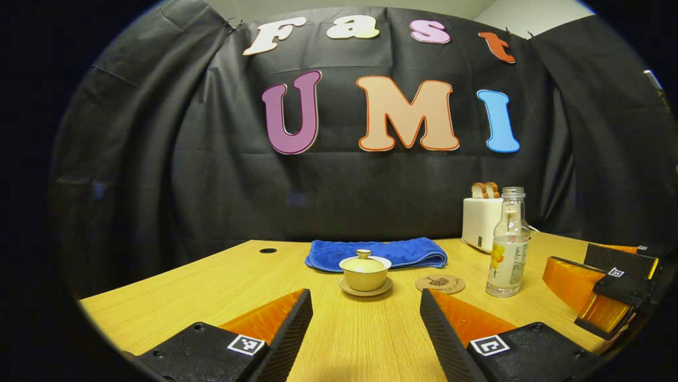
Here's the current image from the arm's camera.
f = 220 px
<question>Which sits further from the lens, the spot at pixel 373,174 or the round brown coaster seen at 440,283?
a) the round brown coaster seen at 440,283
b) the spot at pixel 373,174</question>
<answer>b</answer>
